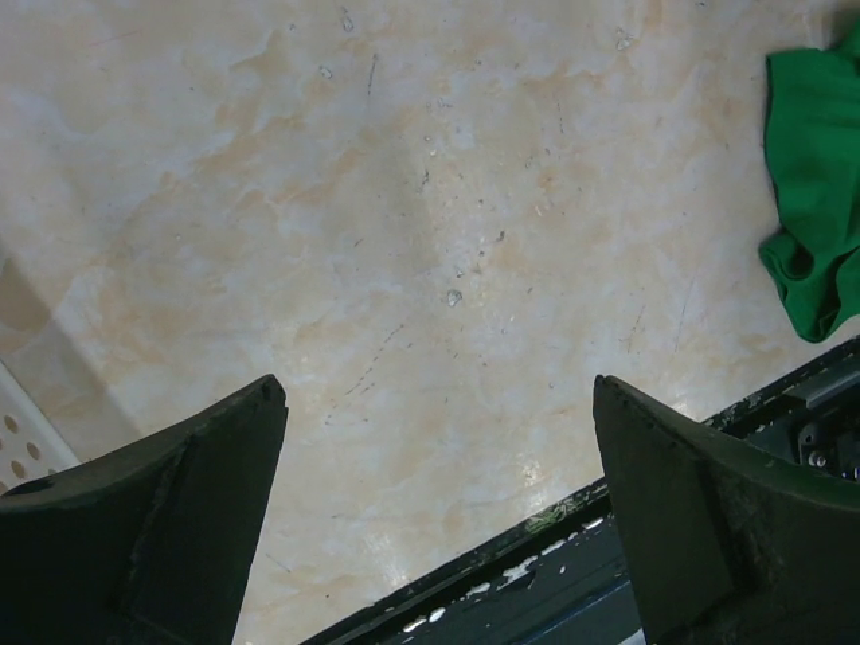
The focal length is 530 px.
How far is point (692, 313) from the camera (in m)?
0.36
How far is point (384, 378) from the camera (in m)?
0.29
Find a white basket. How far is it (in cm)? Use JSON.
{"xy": [34, 450], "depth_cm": 24.0}
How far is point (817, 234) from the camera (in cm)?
34.7
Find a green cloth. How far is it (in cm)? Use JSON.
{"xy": [810, 258], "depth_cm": 34.5}
